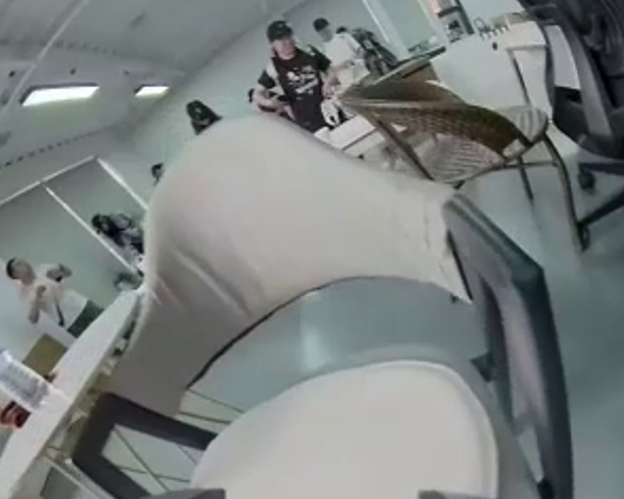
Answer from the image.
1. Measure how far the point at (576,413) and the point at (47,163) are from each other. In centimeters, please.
about 581.5 centimeters
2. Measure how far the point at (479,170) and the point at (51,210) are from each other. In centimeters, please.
about 486.0 centimeters
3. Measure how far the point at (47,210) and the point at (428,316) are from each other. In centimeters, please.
about 474.3 centimeters
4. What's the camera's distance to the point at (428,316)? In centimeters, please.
about 102.2 centimeters
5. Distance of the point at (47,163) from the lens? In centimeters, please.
about 394.3 centimeters
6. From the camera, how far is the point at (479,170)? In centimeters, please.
about 79.2 centimeters
